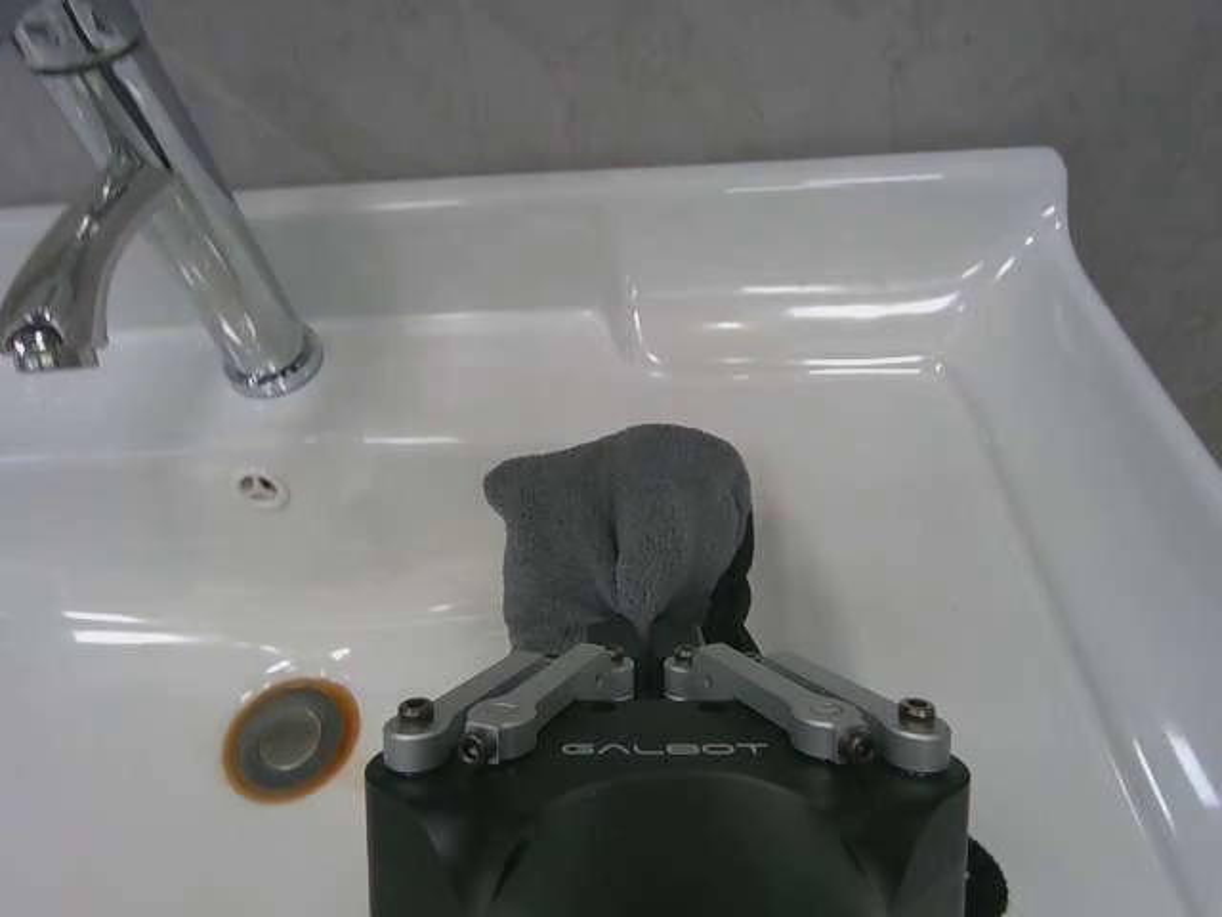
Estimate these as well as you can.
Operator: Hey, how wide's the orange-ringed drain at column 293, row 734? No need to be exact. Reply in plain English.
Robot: The orange-ringed drain at column 293, row 734 measures 3 in across.
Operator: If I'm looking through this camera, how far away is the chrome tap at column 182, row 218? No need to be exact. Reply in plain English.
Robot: The chrome tap at column 182, row 218 appears at a camera distance of 12 in.
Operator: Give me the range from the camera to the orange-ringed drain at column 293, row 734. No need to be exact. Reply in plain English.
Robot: The depth at the orange-ringed drain at column 293, row 734 is 16 in.
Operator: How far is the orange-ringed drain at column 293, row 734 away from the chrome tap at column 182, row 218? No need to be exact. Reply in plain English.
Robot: The 3D distance between the orange-ringed drain at column 293, row 734 and the chrome tap at column 182, row 218 comes to 10 in.
